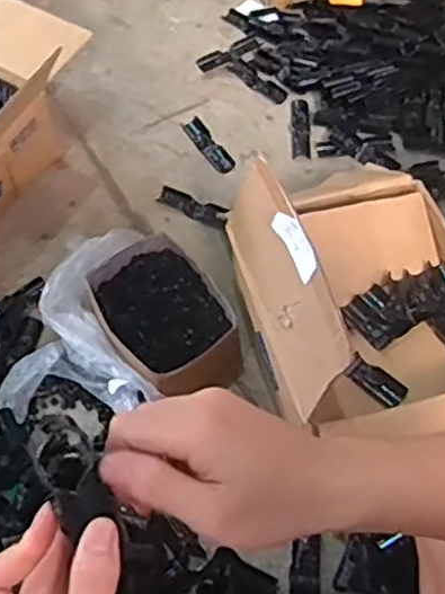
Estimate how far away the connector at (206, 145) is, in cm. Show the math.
Endpoints: (188, 121), (230, 172)
Actual size: about 11.1 cm
Size in pixels = sqrt((230 - 188)^2 + (172 - 121)^2) = 66 px
Focal length: about 740 px
Depth = focal length * actual size / size in pixels = 740 * 11.1 / 66 = 124.5 cm
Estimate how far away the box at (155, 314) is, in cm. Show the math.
Endpoints: (124, 247), (227, 387)
Actual size: about 23.9 cm
Size in pixels = sqrt((227 - 124)^2 + (387 - 247)^2) = 174 px
Depth = focal length * actual size / size in pixels = 740 * 23.9 / 174 = 101.6 cm
